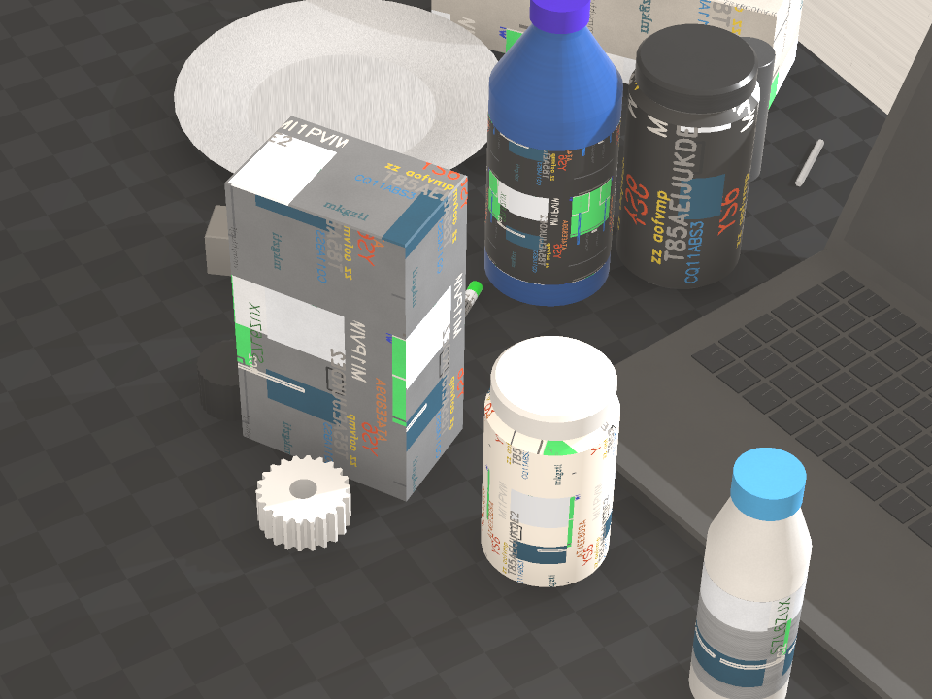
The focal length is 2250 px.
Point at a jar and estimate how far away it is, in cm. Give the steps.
Location: (687, 155)
Endpoints: (678, 288), (699, 25)
Size in pixels = √((699 − 678)² + (288 − 25)²) = 264 px
True size ≈ 14.2 cm
Depth = focal length × true size / size in pixels = 2250 × 14.2 / 264 = 121.0 cm
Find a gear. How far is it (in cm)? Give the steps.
Location: (304, 503)
Endpoints: (257, 506), (349, 500)
Size in pixels = √((349 − 257)² + (506 − 500)²) = 92 px
True size ≈ 4.4 cm
Depth = focal length × true size / size in pixels = 2250 × 4.4 / 92 = 107.6 cm
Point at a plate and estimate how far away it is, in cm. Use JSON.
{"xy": [339, 81], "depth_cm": 134.7}
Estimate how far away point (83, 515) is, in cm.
108.7
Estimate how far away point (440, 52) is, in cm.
135.7
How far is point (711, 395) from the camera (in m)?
1.138
